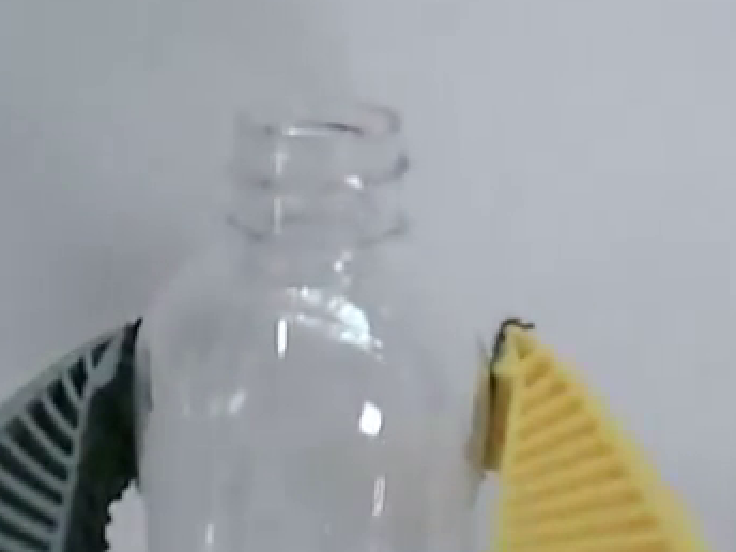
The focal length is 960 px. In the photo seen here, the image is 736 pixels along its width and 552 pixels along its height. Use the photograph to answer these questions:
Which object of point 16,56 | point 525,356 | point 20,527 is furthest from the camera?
point 16,56

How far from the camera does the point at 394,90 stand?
0.179 meters

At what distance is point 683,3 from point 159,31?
0.094 meters

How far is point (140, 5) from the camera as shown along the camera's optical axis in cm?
17.8

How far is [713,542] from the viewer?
0.646 feet

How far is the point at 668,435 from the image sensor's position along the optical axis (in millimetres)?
192

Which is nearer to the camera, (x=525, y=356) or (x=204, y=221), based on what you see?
(x=525, y=356)

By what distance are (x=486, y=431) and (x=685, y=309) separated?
7.2cm

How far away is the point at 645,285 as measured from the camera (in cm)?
18.5

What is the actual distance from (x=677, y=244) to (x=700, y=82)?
0.029 m

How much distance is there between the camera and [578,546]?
0.325 feet

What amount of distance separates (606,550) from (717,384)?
0.330 feet

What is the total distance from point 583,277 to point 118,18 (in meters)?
0.100

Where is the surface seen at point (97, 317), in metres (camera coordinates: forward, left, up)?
(0.194, 0.055, -0.009)

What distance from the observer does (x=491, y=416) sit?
129 millimetres

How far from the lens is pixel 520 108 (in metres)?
0.179

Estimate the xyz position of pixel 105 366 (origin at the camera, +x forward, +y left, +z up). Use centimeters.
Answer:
(12.2, 3.4, -1.2)

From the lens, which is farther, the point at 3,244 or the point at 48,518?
the point at 3,244

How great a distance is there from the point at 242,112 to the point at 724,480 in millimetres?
114

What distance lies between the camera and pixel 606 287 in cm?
18.6

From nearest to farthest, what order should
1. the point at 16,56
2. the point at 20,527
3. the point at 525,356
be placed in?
the point at 20,527 → the point at 525,356 → the point at 16,56

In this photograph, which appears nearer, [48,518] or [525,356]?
[48,518]

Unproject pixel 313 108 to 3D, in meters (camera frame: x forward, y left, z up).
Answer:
(0.180, 0.010, 0.032)
